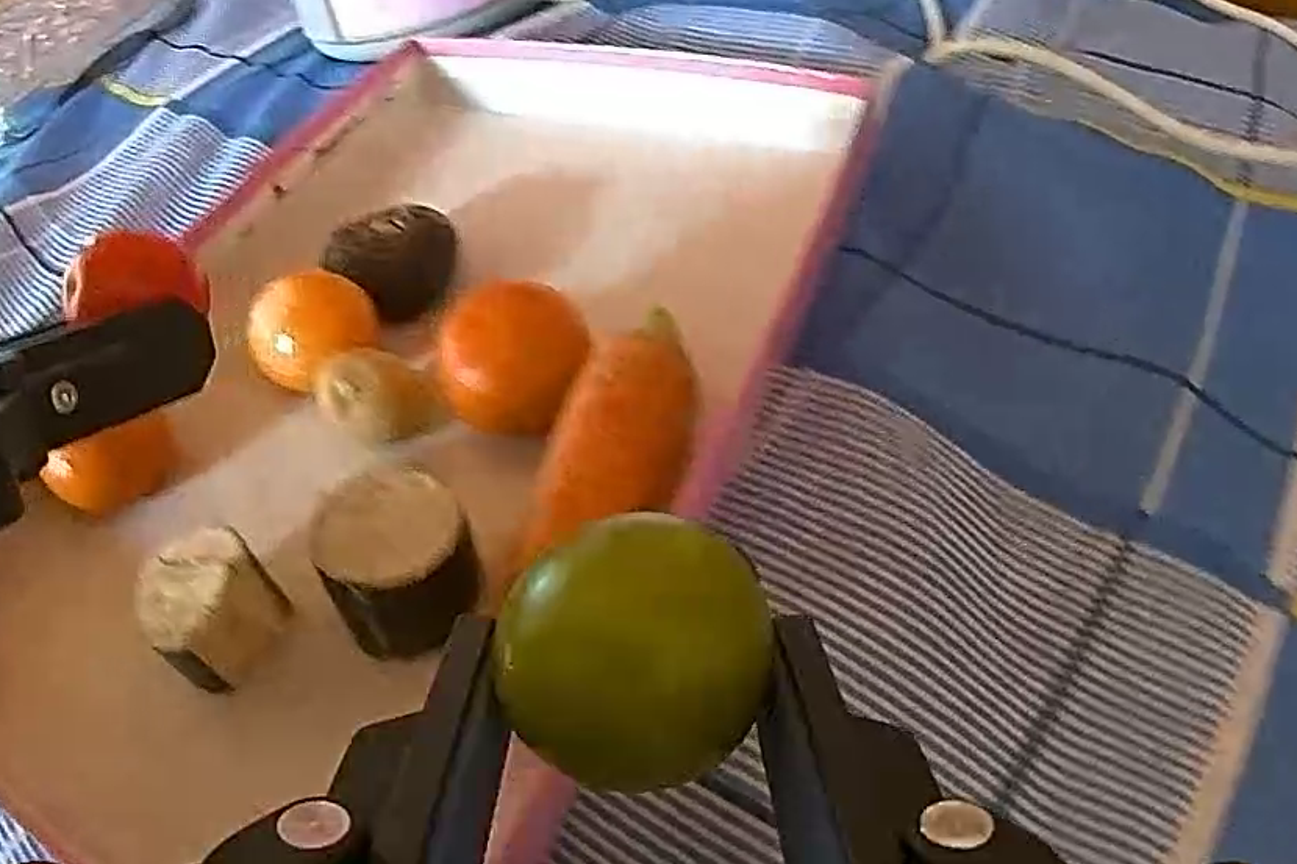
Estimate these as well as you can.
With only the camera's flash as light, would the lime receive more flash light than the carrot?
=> yes
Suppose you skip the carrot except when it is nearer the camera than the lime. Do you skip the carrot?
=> yes
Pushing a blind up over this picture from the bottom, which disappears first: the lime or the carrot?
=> the lime
